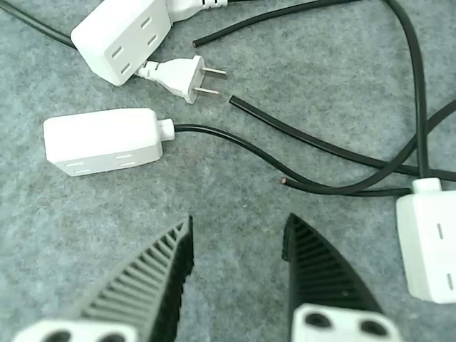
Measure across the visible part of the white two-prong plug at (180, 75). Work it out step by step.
Real size ≈ 2.0 cm
Edges: (171, 92), (190, 59)
Size in the image = √((190 − 171)² + (92 − 59)²) = 38 px
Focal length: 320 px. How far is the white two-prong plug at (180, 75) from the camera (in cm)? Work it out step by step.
Distance = focal length × real size / size in the image = 320 × 2.0 / 38 = 16.8 cm
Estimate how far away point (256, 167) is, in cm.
17.4
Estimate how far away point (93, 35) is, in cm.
15.6
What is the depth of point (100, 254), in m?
0.159
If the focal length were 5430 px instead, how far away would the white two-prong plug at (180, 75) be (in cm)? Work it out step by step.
Distance = focal length × real size / size in the image = 5430 × 2.0 / 38 = 285.8 cm
